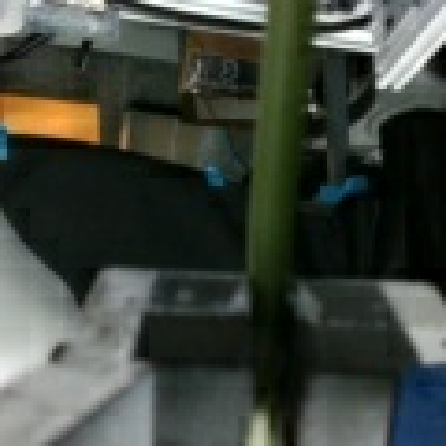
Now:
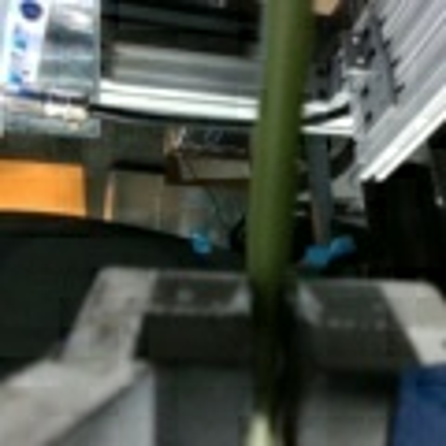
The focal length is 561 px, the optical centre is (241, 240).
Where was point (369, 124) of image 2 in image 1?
[389, 29]
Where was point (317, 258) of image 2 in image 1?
[329, 197]
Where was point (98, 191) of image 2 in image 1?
[113, 132]
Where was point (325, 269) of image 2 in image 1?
[337, 207]
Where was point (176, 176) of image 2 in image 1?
[191, 116]
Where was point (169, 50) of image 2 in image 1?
out of view
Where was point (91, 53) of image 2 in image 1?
out of view
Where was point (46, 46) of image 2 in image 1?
out of view
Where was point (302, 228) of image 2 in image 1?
[317, 169]
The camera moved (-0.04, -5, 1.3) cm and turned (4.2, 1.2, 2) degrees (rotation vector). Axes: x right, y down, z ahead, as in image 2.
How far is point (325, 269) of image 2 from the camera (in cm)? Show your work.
Match in image 1: (337, 207)
Lens distortion: small
Without the rotation = (337, 207) rotated by (-4.2, -1.2, -2) degrees = (324, 245)
Disparity in y = 245 - 269 = -24 px
Pixels from centre = 245 - 240 = 5 px
Depth = (focal length * move down - pixels from centre * move ahead) / disparity = (561 * (-5) - 5 * 1.3) / (-24) = (-2805 - 6.5) / (-24) = -2811.5 / (-24) = 117.1 cm
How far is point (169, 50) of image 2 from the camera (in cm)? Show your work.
Match in image 1: out of view, so can't triangulate
Estimated depth ≈ 58.6 cm
